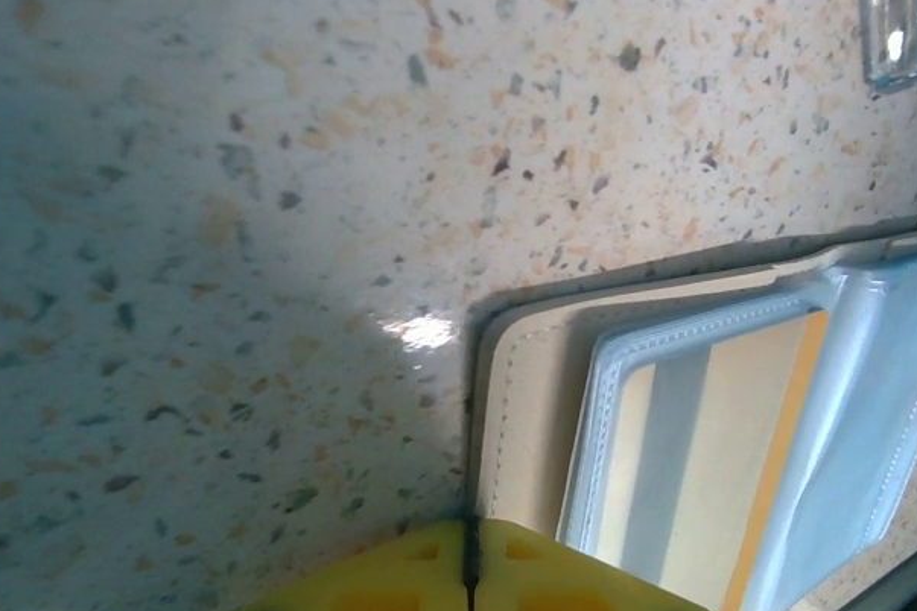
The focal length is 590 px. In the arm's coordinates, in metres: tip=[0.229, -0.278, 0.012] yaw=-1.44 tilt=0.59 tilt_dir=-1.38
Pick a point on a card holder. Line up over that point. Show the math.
Card holder: pixel (523, 412)
Spot straight below the gripper: (463, 542)
Offset right in the image: about 0.008 m
Offset up in the image: about 0.023 m
Image right, in the arm's axes = (cos(yaw), sin(yaw)) = (cos(-1.44), sin(-1.44)) = (0.130, -0.991)
Image up, in the arm's axes = (-sin(yaw), cos(yaw)) = (0.991, 0.130)
Move = offset right * image right + offset up * image up = 0.008 * (0.130, -0.991) + 0.023 * (0.991, 0.130) = (0.024, -0.005) m
New position = tip + move = (0.229, -0.278) + (0.024, -0.005) = (0.253, -0.283) m
Length of the move = sqrt(0.024^2 + (-0.005)^2) = 0.025 m
Lined up to begin with (within 0.02 m)? 0.025 >= 0.02, so no
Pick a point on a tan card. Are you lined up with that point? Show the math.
Tan card: pixel (723, 429)
Spot straight below the gripper: (463, 542)
Offset right in the image: about 0.048 m
Offset up in the image: about 0.010 m
Image right, in the arm's axes = (cos(yaw), sin(yaw)) = (cos(-1.44), sin(-1.44)) = (0.130, -0.991)
Image up, in the arm's axes = (-sin(yaw), cos(yaw)) = (0.991, 0.130)
Move = offset right * image right + offset up * image up = 0.048 * (0.130, -0.991) + 0.010 * (0.991, 0.130) = (0.016, -0.046) m
New position = tip + move = (0.229, -0.278) + (0.016, -0.046) = (0.245, -0.324) m
Length of the move = sqrt(0.016^2 + (-0.046)^2) = 0.049 m
Lined up (within 0.02 m)? 0.049 >= 0.02, so no
